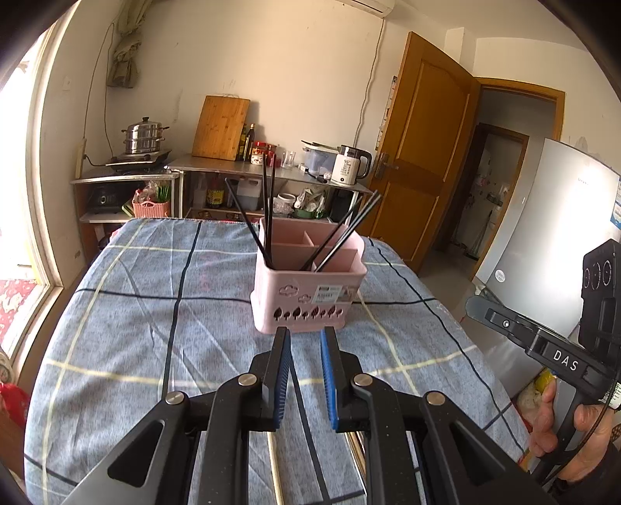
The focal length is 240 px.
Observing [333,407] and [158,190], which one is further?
[158,190]

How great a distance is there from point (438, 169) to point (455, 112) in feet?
1.65

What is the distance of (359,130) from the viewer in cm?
154.4

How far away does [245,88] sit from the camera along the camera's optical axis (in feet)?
3.94

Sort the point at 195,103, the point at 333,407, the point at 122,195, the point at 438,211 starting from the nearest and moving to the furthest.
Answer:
the point at 333,407
the point at 122,195
the point at 195,103
the point at 438,211

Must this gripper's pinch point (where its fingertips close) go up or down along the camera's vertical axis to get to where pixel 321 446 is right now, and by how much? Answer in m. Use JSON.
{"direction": "down", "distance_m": 0.157}

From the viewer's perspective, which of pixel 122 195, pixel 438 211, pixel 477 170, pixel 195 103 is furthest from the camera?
pixel 477 170

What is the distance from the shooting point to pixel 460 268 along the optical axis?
2748 mm

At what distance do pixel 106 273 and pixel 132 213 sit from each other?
3.339 ft

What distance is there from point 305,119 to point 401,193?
0.86 m

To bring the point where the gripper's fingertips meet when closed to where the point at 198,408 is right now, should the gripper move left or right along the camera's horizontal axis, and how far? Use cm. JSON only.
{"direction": "left", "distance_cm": 3.6}

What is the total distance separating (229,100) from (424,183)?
1485 mm

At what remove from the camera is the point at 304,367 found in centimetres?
30.0

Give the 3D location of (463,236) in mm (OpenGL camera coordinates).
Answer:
(2443, 552, -3142)

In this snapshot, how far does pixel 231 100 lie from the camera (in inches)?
47.19

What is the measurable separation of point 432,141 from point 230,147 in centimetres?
138.7

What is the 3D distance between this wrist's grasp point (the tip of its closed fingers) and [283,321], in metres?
0.21

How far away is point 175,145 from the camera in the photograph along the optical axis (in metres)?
1.28

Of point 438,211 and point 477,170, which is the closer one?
point 438,211

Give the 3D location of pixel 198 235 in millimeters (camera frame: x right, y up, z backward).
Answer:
(-257, 86, -519)

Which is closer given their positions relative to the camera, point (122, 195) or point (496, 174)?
point (122, 195)

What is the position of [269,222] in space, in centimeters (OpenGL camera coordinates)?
(-4.8, 6.2, -29.2)

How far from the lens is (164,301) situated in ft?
1.07

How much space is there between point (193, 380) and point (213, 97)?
1638 mm

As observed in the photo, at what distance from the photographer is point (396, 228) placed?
1.71 metres

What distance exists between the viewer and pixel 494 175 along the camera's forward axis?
104.31 inches

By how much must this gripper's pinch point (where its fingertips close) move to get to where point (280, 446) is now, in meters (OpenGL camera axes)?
(-0.028, -0.150, -0.072)
